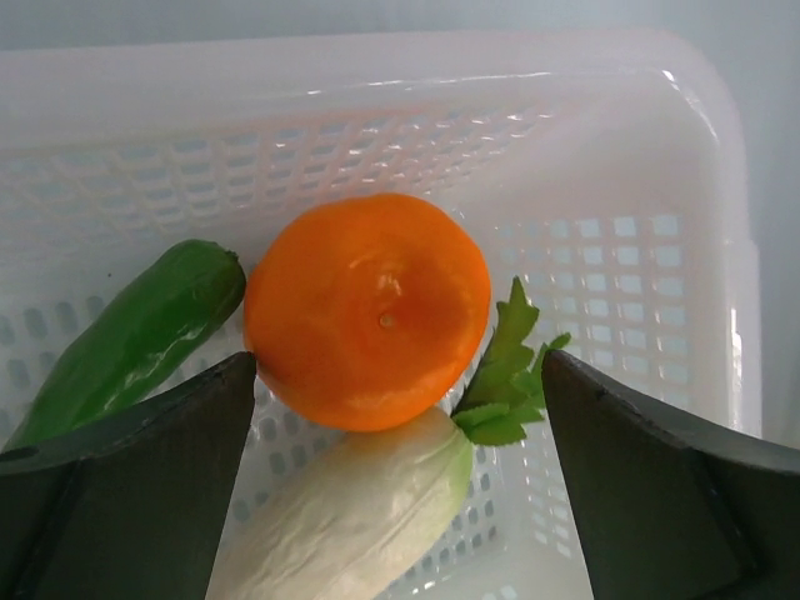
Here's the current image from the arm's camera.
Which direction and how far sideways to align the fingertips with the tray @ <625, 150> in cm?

6.9 centimetres right

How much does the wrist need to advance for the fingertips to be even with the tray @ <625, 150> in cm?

Approximately 4.6 centimetres

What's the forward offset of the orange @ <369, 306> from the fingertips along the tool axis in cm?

Approximately 0.9 centimetres

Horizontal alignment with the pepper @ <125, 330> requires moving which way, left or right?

Left

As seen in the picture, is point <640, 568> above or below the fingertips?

Below

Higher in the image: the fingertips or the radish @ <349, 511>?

The fingertips

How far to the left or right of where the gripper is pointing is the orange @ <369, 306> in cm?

0.9 centimetres left

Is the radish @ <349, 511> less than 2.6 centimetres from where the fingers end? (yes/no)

No

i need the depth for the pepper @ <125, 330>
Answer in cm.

Approximately 13.6 centimetres

